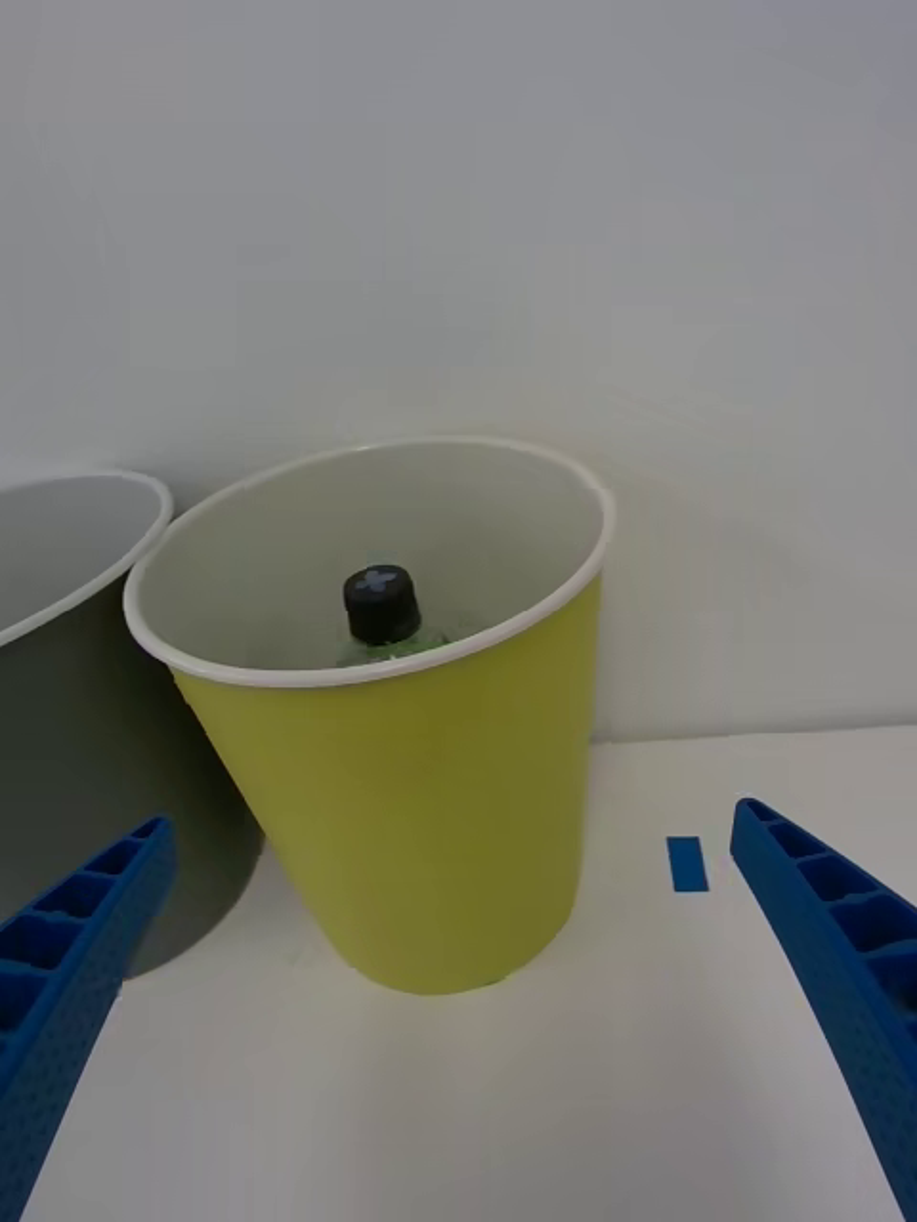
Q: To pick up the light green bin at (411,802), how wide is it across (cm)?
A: About 17.5cm.
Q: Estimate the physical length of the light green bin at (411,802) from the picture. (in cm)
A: About 27.3cm.
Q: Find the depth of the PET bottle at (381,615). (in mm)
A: About 301mm.
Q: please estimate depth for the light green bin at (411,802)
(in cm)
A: About 28.4cm.
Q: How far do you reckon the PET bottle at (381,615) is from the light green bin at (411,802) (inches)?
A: About 2.9in.
